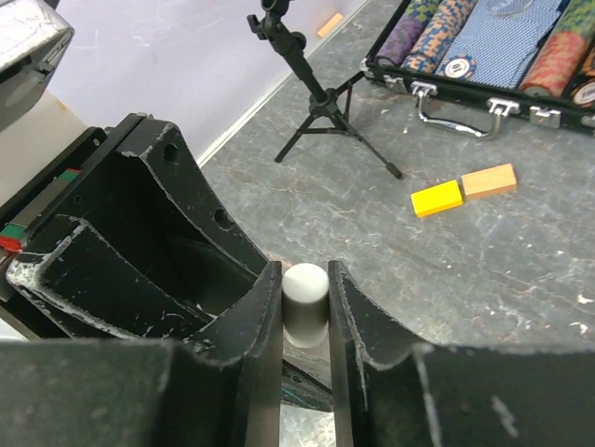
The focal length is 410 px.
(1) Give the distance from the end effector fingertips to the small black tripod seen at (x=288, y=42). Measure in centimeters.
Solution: 32.5 centimeters
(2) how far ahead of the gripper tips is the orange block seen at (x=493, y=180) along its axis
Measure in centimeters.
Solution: 21.6 centimeters
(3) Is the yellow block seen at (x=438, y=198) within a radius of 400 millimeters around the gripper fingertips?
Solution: yes
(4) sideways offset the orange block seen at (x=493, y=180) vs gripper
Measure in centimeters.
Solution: right: 19.0 centimeters
